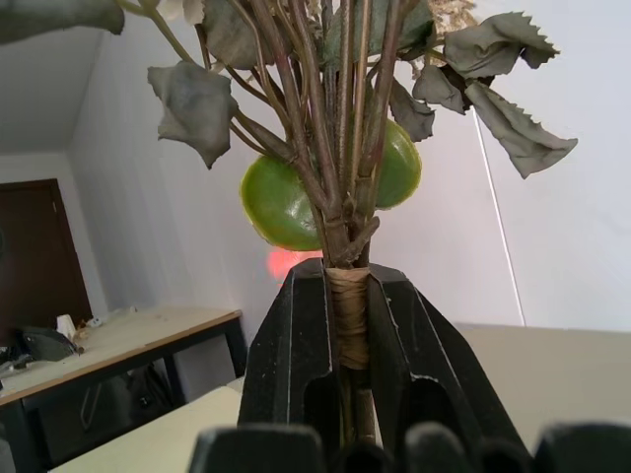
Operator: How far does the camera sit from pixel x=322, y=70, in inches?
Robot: Roughly 3.4 inches.
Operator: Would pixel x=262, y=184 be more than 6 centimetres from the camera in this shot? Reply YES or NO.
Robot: YES
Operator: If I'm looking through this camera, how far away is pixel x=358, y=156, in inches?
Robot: Around 3.3 inches.
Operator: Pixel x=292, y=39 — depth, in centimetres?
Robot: Close to 8.7 centimetres.
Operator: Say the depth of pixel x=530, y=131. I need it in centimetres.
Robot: Approximately 10.3 centimetres.
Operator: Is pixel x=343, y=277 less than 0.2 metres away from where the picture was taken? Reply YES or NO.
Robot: YES
